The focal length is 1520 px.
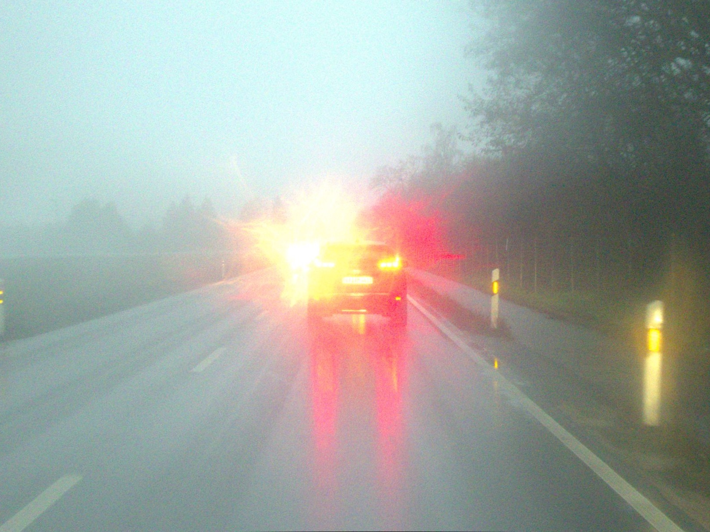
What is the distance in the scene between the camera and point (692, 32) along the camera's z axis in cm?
2489

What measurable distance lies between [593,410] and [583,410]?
0.73ft

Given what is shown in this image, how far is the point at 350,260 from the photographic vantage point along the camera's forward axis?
2549cm

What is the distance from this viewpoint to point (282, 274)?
25.5 meters

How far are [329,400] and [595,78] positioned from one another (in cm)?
897

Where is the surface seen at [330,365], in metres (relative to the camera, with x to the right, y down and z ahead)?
(-0.42, 1.67, 25.66)

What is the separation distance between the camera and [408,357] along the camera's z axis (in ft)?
83.6

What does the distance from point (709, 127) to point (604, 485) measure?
66.7 feet

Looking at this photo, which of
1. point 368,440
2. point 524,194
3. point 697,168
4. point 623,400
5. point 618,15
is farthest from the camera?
point 524,194

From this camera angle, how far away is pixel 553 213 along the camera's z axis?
196 ft

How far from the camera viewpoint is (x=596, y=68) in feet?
97.8

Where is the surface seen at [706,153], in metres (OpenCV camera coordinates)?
(6.97, -2.22, 30.04)

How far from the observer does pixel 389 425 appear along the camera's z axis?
25359 mm

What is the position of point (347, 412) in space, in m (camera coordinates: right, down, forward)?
(-0.12, 2.45, 25.61)

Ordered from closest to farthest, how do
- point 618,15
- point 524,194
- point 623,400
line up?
point 623,400 → point 618,15 → point 524,194

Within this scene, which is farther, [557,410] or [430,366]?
[430,366]

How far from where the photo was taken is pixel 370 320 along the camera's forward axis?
83.9 feet

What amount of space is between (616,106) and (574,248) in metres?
25.9

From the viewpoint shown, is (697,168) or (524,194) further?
(524,194)

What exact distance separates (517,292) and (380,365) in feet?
10.2

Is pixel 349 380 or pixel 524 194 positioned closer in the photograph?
pixel 349 380

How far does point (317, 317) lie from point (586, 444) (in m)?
14.3

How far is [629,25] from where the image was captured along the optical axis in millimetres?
26912
